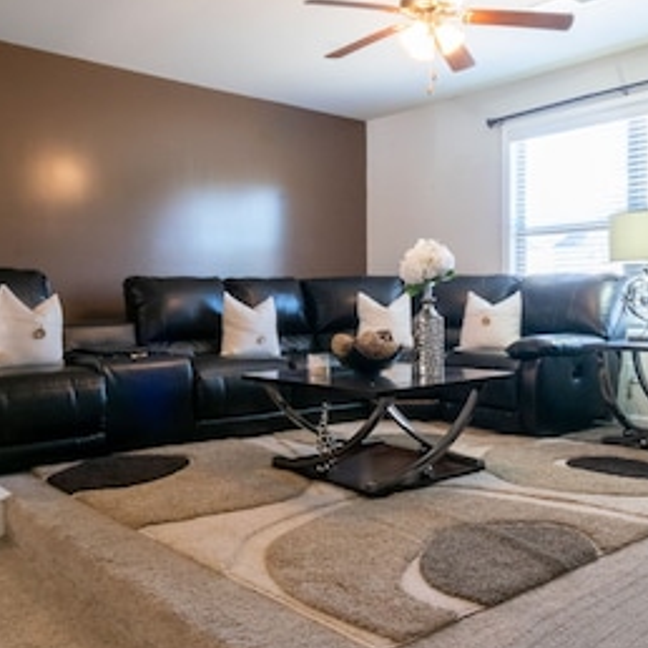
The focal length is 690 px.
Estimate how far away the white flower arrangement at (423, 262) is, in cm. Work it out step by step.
Edge pixels: (398, 266), (455, 266)
Real size ~ 26.9 cm
Apparent size = 455 - 398 = 57 px
Depth = focal length * real size / apparent size = 690 * 26.9 / 57 = 325.6 cm
